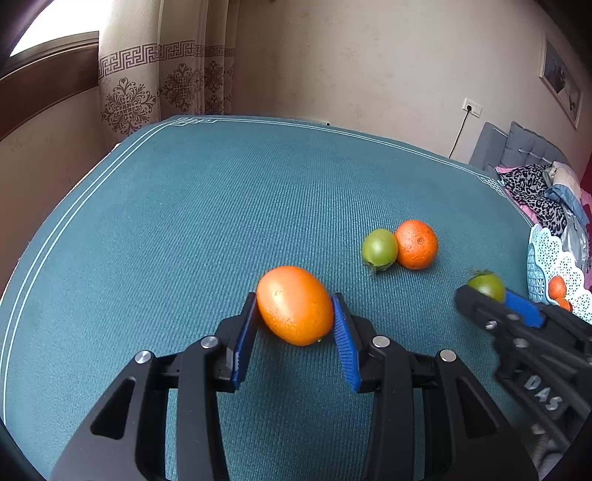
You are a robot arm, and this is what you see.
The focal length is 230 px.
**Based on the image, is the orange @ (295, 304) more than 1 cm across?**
yes

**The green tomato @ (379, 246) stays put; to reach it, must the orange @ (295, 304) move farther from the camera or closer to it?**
farther

